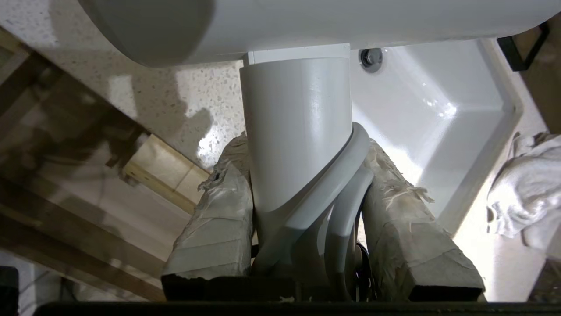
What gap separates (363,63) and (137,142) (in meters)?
0.544

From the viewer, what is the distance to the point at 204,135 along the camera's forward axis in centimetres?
26.8

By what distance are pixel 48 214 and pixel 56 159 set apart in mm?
123

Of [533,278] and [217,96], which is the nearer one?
[217,96]

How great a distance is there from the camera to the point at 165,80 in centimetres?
24.9

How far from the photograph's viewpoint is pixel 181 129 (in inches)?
10.21

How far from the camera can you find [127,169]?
0.653 m

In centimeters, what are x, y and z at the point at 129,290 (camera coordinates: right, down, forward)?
(-33.0, 28.5, 61.2)

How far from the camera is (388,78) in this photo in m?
0.536

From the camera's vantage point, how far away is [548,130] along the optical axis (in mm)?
510

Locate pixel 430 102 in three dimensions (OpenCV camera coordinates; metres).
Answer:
(0.304, -0.116, 0.576)

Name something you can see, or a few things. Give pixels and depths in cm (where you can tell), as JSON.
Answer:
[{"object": "hair dryer", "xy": [298, 131]}, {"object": "white sink basin", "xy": [442, 114], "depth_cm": 58.6}, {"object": "crumpled white towel", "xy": [525, 188], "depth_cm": 45.9}]

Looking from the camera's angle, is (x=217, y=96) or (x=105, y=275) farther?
(x=105, y=275)

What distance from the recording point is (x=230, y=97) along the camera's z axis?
27.5cm

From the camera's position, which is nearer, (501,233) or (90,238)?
(501,233)

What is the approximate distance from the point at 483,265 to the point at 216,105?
1.713ft

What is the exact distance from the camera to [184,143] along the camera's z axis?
26.2cm

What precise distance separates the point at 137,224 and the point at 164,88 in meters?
0.612
